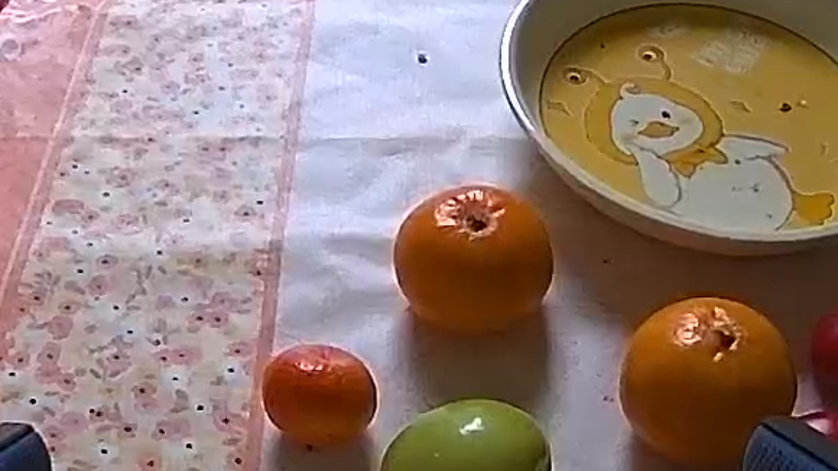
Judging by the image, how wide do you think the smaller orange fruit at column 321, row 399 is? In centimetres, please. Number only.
3.9
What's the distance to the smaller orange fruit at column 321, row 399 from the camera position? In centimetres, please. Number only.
35.8
